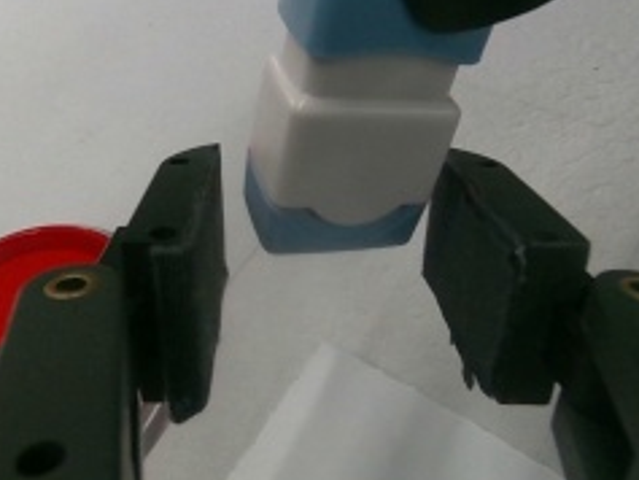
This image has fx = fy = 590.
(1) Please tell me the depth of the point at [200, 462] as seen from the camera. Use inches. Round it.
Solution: 6 inches.
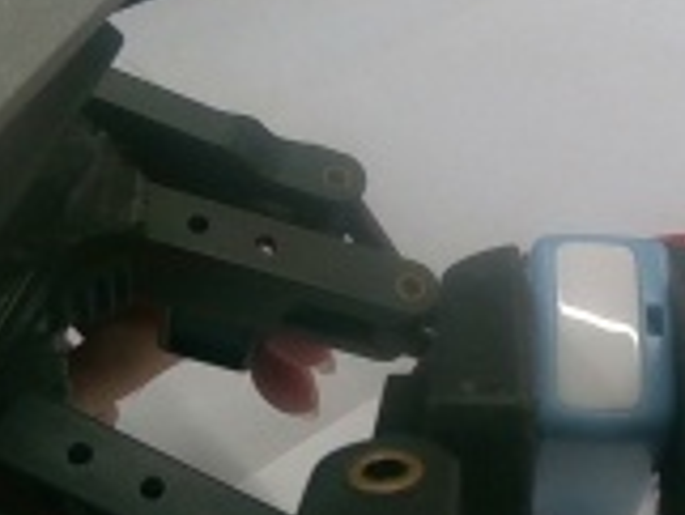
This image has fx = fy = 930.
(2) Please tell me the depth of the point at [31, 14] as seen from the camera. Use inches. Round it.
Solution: 3 inches.
